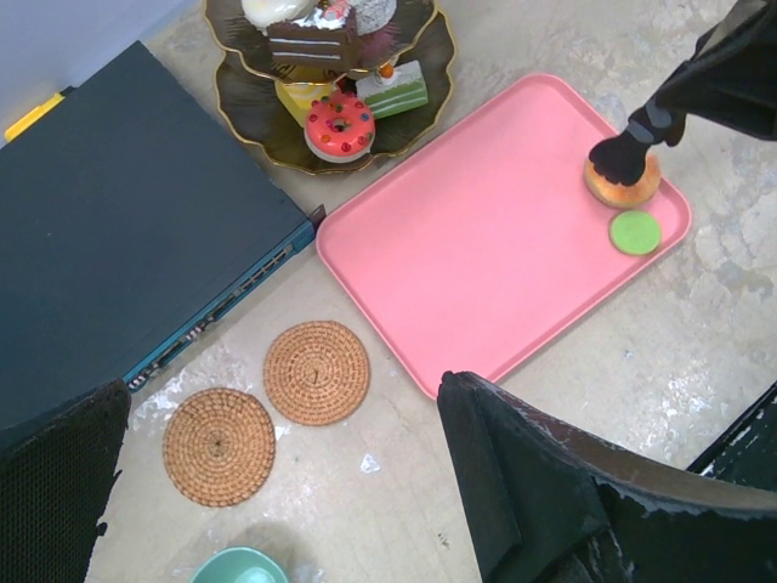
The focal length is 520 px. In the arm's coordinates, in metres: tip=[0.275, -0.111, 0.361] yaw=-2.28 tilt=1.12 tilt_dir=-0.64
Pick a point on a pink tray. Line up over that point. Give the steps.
Pink tray: pixel (471, 255)
Where the gripper would land: (358, 429)
Offset right in the picture ≈ 0.111 m
Offset up in the picture ≈ 0.161 m
Picture right, in the arm's axes = (cos(yaw), sin(yaw)) = (cos(-2.28), sin(-2.28)) = (-0.651, -0.759)
Picture up, in the arm's axes = (-sin(yaw), cos(yaw)) = (0.759, -0.651)
Move = offset right × picture right + offset up × picture up = 0.111 × (-0.651, -0.759) + 0.161 × (0.759, -0.651) = (0.050, -0.189) m
Goal = tip + move = (0.275, -0.111) + (0.050, -0.189) = (0.325, -0.300) m
Distance to move = √(0.050² + (-0.189)²) = 0.196 m
Lined up before moving (within 0.02 m)? 0.196 ≥ 0.02, so no
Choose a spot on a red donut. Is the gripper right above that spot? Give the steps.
Red donut: pixel (339, 122)
Where the gripper would land: (358, 429)
Offset right in the picture ≈ -0.010 m
Offset up in the picture ≈ 0.281 m
Picture right, in the arm's axes = (cos(yaw), sin(yaw)) = (cos(-2.28), sin(-2.28)) = (-0.651, -0.759)
Picture up, in the arm's axes = (-sin(yaw), cos(yaw)) = (0.759, -0.651)
Move = offset right × picture right + offset up × picture up = -0.010 × (-0.651, -0.759) + 0.281 × (0.759, -0.651) = (0.220, -0.175) m
Goal = tip + move = (0.275, -0.111) + (0.220, -0.175) = (0.495, -0.286) m
Distance to move = √(0.220² + (-0.175)²) = 0.281 m
Lined up (within 0.02 m)? 0.281 ≥ 0.02, so no
